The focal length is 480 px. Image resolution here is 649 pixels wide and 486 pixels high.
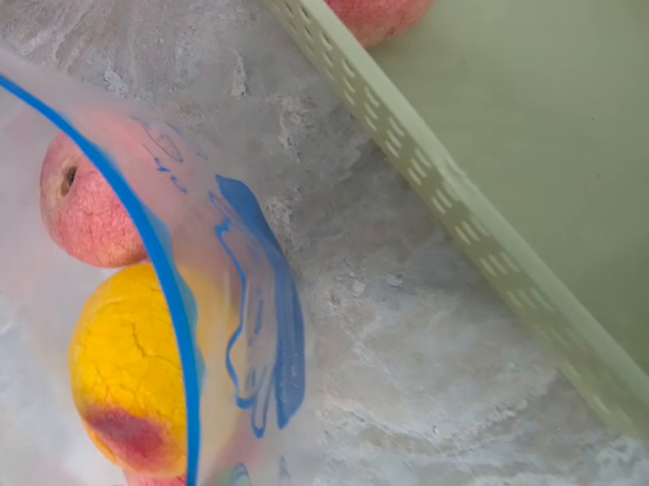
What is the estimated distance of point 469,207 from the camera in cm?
18.0

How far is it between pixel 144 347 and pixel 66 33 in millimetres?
235

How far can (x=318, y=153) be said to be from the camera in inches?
10.35

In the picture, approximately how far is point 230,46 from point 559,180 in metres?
0.171

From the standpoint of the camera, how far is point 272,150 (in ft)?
0.863

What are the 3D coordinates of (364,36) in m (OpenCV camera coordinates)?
(0.015, -0.087, 0.233)

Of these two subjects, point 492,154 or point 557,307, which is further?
point 492,154

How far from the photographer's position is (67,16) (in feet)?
0.900

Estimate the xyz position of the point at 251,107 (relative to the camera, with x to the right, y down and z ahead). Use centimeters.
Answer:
(-4.2, -7.0, 26.6)

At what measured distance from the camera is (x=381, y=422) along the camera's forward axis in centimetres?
24.6

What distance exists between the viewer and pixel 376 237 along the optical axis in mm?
257

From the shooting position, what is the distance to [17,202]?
0.851 ft

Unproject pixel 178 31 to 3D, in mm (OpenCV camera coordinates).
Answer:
(-86, -118, 272)

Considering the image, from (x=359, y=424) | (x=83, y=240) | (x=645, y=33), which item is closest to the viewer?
(x=83, y=240)

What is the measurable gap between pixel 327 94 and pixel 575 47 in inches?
4.27

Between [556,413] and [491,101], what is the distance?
0.133 meters

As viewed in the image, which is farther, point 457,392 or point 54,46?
point 54,46

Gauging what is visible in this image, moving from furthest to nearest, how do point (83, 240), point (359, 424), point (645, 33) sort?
point (645, 33) → point (359, 424) → point (83, 240)

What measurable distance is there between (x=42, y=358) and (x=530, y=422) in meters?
0.244

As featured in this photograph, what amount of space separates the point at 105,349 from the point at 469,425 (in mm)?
173

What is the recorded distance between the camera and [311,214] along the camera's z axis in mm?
259

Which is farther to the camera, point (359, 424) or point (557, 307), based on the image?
point (359, 424)

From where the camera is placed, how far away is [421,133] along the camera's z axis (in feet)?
0.597
